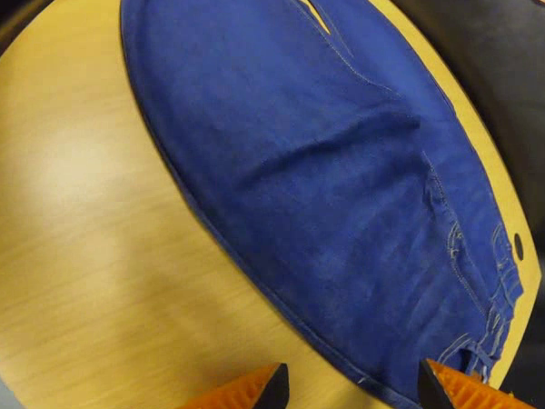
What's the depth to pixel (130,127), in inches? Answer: 5.9 in
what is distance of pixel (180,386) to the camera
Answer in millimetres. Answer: 110 mm
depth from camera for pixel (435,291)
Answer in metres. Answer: 0.206 m
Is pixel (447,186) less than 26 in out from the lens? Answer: yep
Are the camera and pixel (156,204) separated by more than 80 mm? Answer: yep
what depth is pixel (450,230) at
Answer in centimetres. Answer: 24.4 cm
